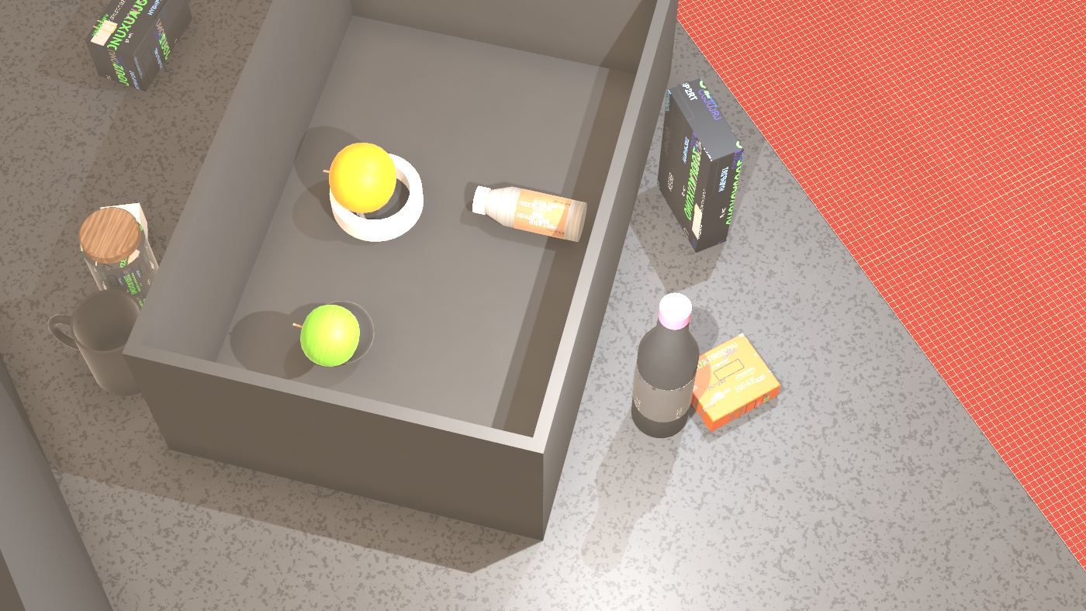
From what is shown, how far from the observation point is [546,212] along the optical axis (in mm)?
1790

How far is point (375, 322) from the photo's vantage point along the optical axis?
69.82 inches

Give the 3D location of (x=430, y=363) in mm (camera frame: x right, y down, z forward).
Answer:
(-120, 62, 1750)

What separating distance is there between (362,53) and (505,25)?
0.17 meters

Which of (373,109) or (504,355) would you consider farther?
(373,109)

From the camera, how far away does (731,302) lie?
1.79m

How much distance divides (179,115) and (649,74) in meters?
0.58

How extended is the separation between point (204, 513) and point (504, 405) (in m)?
0.33

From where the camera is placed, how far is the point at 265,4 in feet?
6.51

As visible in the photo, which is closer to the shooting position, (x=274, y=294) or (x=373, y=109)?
(x=274, y=294)

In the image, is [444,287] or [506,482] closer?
[506,482]

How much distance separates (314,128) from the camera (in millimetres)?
1895

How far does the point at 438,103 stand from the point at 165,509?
1.859 ft

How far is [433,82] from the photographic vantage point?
1.93m

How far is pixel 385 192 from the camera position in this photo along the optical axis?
5.849 ft

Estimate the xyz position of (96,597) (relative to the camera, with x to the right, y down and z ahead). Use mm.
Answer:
(-411, 269, 1514)

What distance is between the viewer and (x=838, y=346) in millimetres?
1763
